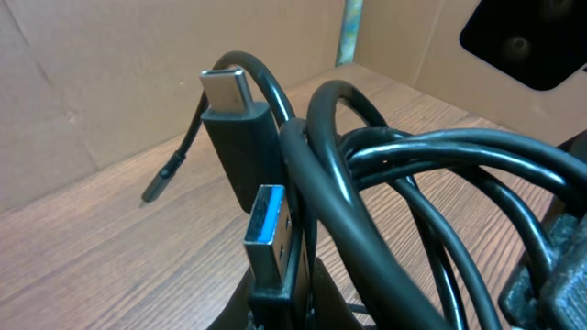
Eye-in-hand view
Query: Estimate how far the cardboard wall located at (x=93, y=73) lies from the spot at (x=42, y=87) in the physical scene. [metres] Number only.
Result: 0.068
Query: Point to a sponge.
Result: Not in view
